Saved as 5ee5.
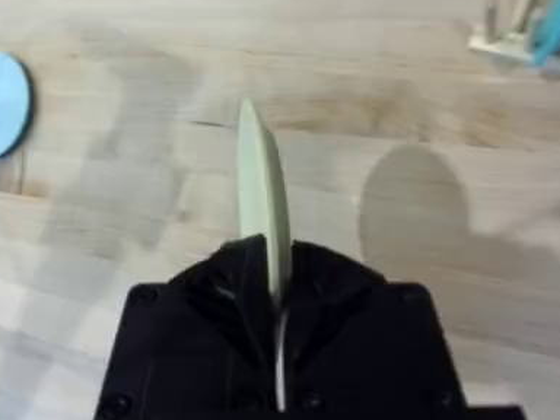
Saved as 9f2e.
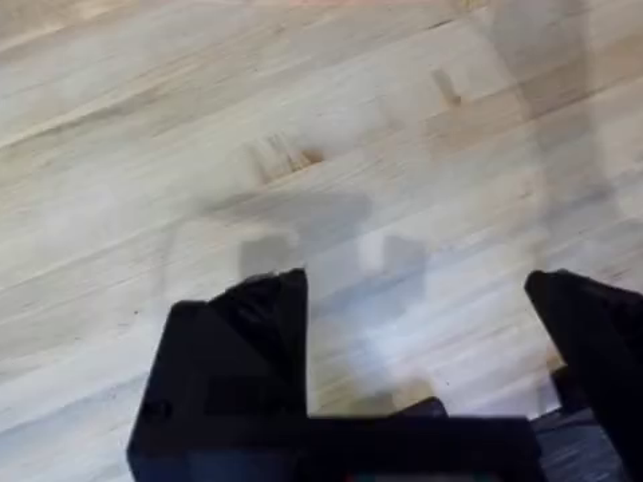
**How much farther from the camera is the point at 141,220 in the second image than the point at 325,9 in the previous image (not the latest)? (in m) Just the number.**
0.08

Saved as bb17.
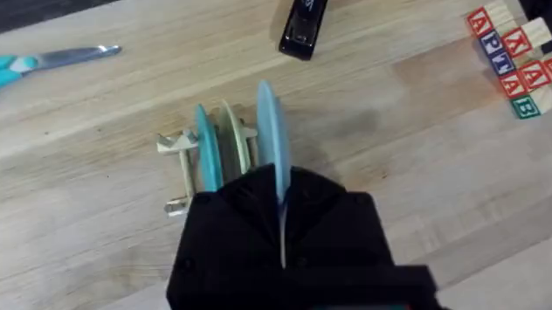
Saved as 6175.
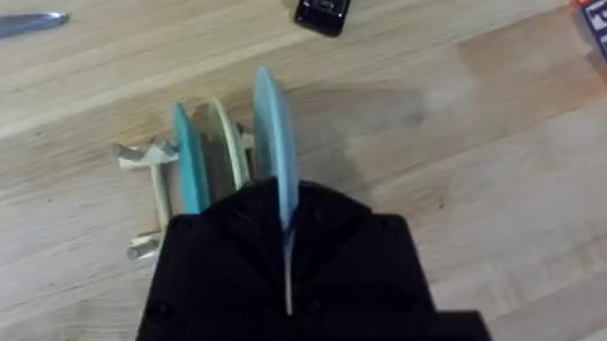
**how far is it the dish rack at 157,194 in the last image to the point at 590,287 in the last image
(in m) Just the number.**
0.37

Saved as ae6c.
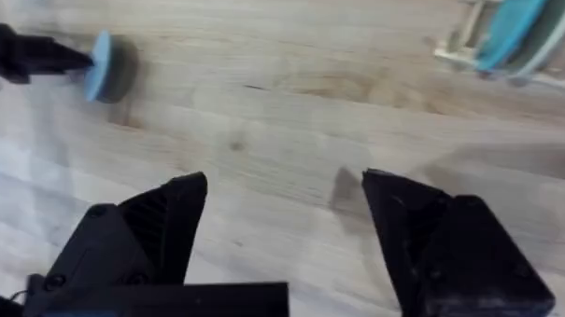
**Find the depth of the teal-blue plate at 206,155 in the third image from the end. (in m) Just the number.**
0.25

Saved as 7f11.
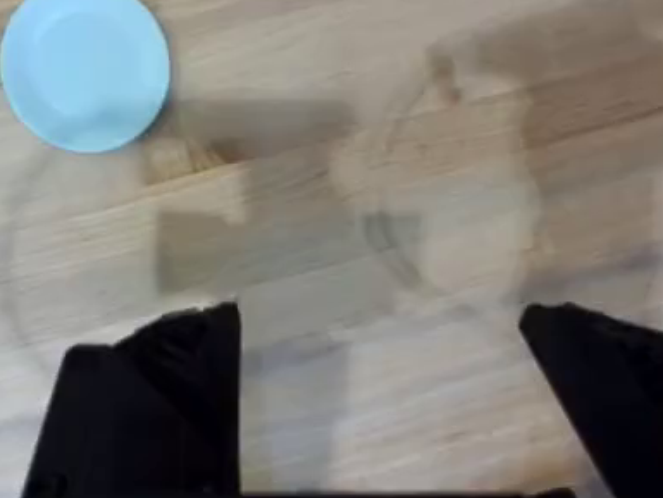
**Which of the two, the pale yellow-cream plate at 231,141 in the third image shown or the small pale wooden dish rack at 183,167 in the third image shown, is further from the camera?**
small pale wooden dish rack

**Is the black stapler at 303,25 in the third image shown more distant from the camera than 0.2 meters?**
yes

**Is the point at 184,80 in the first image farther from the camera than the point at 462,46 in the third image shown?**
yes

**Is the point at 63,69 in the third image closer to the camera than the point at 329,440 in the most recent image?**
yes

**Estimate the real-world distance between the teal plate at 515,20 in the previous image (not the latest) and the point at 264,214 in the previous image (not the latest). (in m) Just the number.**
0.33

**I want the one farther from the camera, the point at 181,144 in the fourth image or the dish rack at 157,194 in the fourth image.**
dish rack at 157,194 in the fourth image

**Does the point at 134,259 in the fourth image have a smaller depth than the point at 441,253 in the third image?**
yes

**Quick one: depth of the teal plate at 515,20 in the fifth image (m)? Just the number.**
0.27

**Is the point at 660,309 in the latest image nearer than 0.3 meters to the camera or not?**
no

